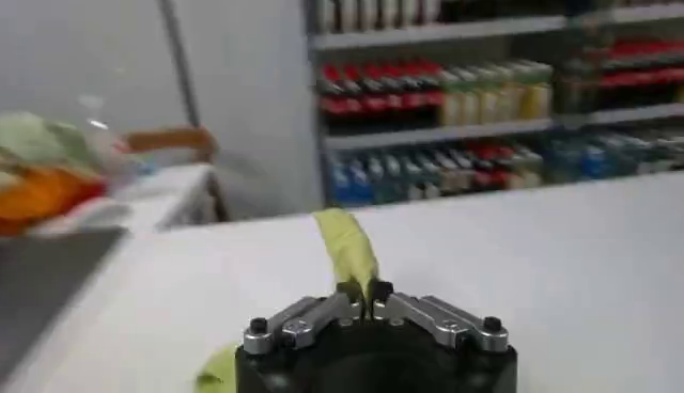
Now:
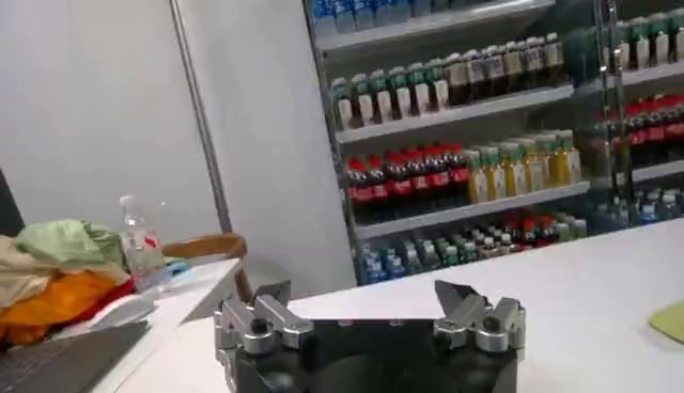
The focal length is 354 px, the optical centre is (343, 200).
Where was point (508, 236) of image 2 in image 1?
[467, 162]
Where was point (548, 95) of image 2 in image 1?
[536, 25]
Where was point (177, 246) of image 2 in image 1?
[143, 136]
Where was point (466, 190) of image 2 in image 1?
[437, 114]
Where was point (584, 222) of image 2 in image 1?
[541, 158]
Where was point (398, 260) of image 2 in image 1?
[363, 173]
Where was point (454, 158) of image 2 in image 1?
[431, 80]
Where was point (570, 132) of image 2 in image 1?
[547, 68]
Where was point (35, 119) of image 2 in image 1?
out of view
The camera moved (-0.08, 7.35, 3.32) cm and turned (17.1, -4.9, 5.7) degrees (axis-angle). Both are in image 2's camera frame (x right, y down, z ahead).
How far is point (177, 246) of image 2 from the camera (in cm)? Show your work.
In image 1: (143, 136)
Lens distortion: small
Without the rotation = (143, 136) rotated by (-17.1, 4.9, -5.7) degrees = (182, 261)
Shift in y = 261 - 246 = 15 px
Pixels from centre = 261 - 200 = 61 px
Depth = (focal length * move down - pixels from centre * move ahead) / shift = (354 * 7.35 - 61 * 3.32) / 15 = (2601.9 - 202.52) / 15 = 2399.38 / 15 = 160.0 cm
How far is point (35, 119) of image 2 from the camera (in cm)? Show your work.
In image 1: out of view, so can't triangulate
Depth by eye ~ 181.6 cm
